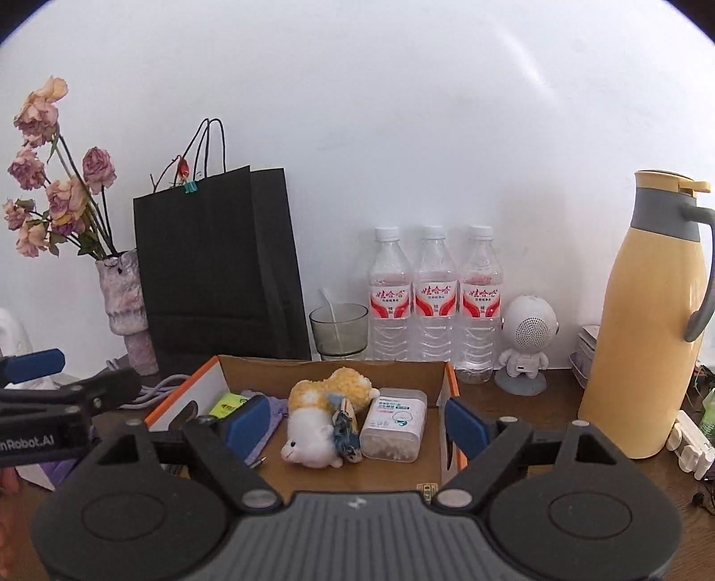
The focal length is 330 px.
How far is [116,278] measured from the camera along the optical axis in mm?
459

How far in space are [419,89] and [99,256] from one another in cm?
58.7

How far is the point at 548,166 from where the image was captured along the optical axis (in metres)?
0.372

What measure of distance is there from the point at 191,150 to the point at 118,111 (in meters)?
0.268

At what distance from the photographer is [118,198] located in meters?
0.526

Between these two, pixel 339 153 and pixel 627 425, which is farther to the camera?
pixel 339 153

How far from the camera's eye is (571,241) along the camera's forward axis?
402 millimetres

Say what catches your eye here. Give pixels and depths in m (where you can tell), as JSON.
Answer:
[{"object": "clear tub", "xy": [396, 429]}, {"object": "plush toy", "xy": [324, 414], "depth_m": 0.347}, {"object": "cardboard box", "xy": [333, 364], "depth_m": 0.414}]

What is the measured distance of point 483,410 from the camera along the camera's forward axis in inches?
15.75

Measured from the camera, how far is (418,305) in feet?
1.421

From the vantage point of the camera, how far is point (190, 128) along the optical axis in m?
0.451

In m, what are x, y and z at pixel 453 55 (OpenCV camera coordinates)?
(0.133, -0.373, 0.340)

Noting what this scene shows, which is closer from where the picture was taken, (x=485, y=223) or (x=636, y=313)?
(x=636, y=313)

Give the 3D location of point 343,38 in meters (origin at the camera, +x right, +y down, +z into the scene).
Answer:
(-0.023, -0.417, 0.357)

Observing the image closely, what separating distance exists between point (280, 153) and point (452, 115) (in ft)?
0.839

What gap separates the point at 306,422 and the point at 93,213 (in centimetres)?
50.8

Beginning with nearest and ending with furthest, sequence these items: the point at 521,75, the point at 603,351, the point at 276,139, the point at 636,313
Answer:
the point at 636,313, the point at 603,351, the point at 521,75, the point at 276,139

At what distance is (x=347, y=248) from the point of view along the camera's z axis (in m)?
0.480
